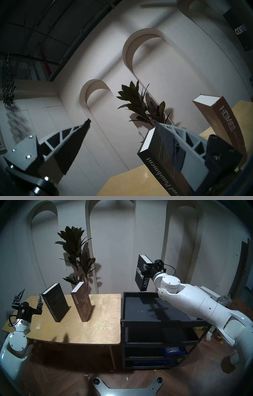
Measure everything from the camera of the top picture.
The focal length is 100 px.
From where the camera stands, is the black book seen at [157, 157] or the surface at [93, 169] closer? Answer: The black book seen at [157, 157]
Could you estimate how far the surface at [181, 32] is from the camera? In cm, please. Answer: 127.4 centimetres
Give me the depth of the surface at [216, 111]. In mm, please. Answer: 183 millimetres
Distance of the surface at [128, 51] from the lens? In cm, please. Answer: 179.9 centimetres
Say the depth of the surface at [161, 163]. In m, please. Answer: 0.232 metres
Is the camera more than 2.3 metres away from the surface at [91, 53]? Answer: No
